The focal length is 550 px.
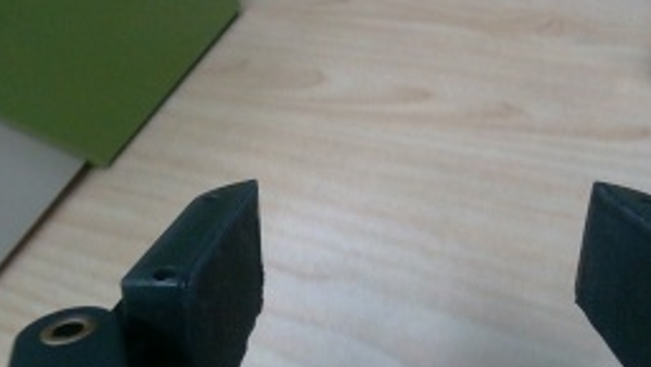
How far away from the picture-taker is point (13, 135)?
0.649 ft

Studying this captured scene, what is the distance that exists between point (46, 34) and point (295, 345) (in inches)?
5.35

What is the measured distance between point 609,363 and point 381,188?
0.093 m

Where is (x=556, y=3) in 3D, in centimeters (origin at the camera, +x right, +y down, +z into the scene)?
(11.0, -8.5, 25.5)

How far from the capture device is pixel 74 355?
65 millimetres

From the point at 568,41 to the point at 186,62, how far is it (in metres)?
0.174

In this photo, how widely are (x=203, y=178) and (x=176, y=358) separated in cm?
15.2

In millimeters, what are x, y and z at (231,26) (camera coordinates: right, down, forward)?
(-48, -82, 293)

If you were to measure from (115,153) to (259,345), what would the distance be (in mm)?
114

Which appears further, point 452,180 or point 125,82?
point 125,82

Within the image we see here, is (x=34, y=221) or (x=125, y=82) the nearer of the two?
(x=34, y=221)

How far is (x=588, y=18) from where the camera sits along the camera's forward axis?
0.243 m

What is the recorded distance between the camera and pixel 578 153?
192mm

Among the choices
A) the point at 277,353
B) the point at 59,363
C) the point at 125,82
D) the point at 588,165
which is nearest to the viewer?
the point at 59,363

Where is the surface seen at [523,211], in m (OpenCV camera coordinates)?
(0.066, 0.009, 0.180)

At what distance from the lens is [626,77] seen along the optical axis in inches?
8.39

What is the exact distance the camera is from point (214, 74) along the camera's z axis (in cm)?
26.7

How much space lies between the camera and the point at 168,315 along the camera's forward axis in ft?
0.234

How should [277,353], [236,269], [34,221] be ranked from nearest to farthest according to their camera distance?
[236,269] → [277,353] → [34,221]

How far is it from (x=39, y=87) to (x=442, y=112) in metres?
0.147

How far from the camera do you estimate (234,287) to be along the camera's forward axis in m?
0.089

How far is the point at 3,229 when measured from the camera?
0.201 meters

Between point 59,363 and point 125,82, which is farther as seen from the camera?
point 125,82
